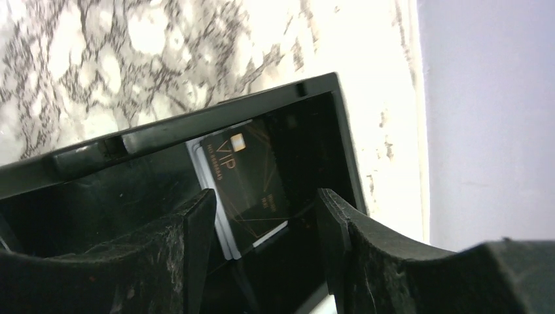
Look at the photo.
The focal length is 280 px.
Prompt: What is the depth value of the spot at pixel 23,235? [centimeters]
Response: about 13.6 cm

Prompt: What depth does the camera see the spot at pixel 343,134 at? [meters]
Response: about 0.168 m

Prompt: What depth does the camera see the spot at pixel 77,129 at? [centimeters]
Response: about 14.9 cm

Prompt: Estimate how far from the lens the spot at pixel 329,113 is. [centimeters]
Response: about 16.7 cm

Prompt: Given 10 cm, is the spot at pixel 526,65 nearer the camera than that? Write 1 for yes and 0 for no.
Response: 0

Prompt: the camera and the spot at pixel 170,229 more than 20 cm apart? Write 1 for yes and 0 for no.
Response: 0

